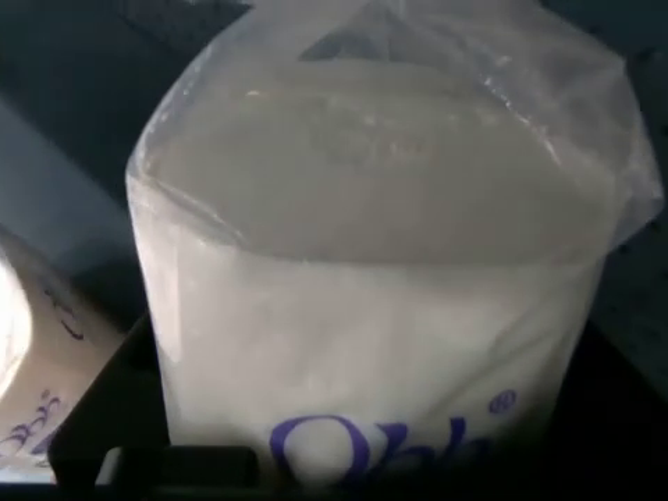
Can you estimate how far pixel 100,195 is from pixel 81,340 (millimeters)? Leave out the unit.
237
Hey, which is nearer the camera, pixel 16,350 or pixel 81,340?
pixel 16,350
Camera-to-pixel 100,195 range (millimeters)? Leave out the unit.
393
Which one is farther, camera-wise: pixel 86,240 or pixel 39,388?
pixel 86,240
I want to know how far pixel 84,144 is from the camera. Give it in millimeters. Leave out the unit.
423
Need depth of pixel 71,337 from the camera. Give it in millimeters. Leave out the unit.
188
Give the 3D distance separating pixel 71,337 and pixel 84,144. Give it in millimeters. Leave out the unit.
301
Any idea how far pixel 16,350 is from pixel 39,388 (millimeters)? Leave out the unit.
19
